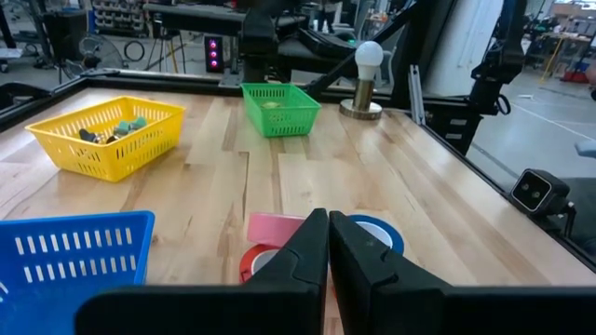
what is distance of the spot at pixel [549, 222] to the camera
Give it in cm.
I'd say 37.7 centimetres.
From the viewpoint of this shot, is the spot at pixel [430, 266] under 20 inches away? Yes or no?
yes
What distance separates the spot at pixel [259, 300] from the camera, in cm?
I'd estimate 3.5 centimetres.
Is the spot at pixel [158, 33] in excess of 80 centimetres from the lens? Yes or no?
yes
